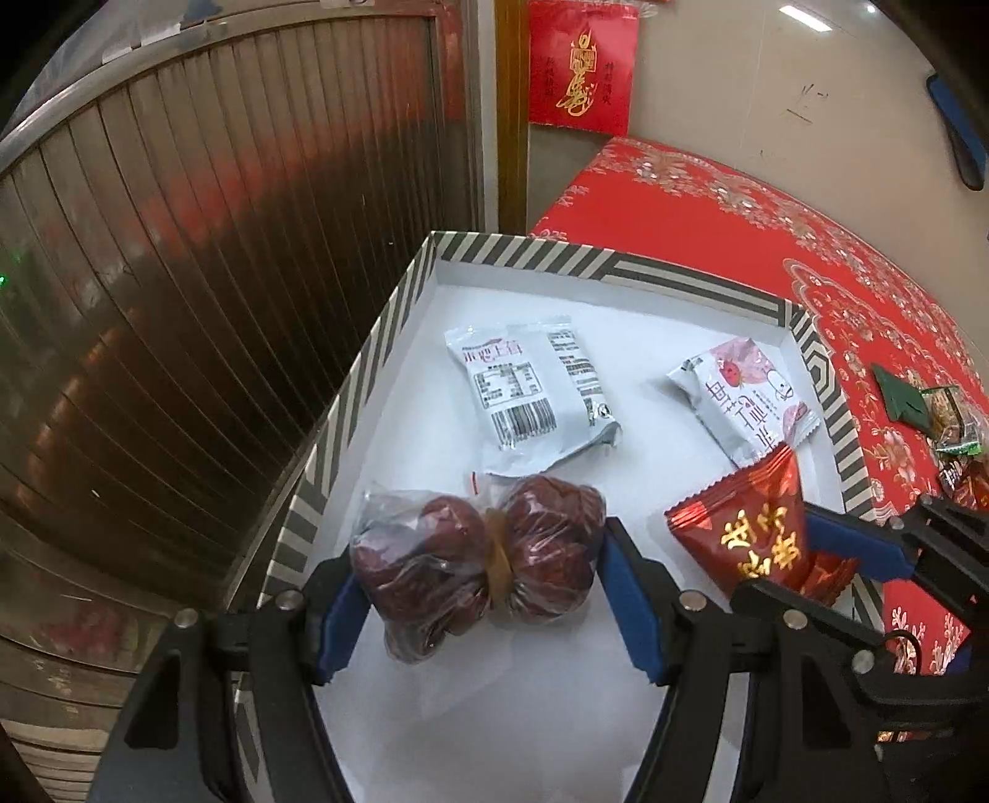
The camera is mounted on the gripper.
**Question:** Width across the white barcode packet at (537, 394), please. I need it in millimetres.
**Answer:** That'd be about 52 mm.

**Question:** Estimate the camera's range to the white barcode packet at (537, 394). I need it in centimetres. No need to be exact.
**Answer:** About 14 cm.

